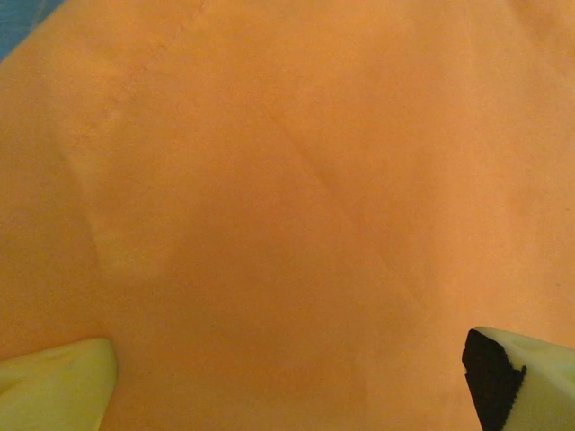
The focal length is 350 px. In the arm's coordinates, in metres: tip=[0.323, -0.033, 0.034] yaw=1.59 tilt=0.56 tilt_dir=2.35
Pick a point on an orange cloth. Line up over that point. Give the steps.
Orange cloth: pixel (280, 197)
Spot straight below the gripper: (261, 320)
Offset right in the image: about 0.007 m
Offset up in the image: about 0.039 m
Image right, in the arm's axes = (cos(yaw), sin(yaw)) = (cos(1.59), sin(1.59)) = (-0.019, 1.000)
Image up, in the arm's axes = (-sin(yaw), cos(yaw)) = (-1.000, -0.019)
Move = offset right * image right + offset up * image up = 0.007 * (-0.019, 1.000) + 0.039 * (-1.000, -0.019) = (-0.039, 0.006) m
Goal = tip + move = (0.323, -0.033) + (-0.039, 0.006) = (0.284, -0.027) m
Length of the move = sqrt((-0.039)^2 + 0.006^2) = 0.039 m
Lined up before moving (within 0.02 m)? 0.039 >= 0.02, so no
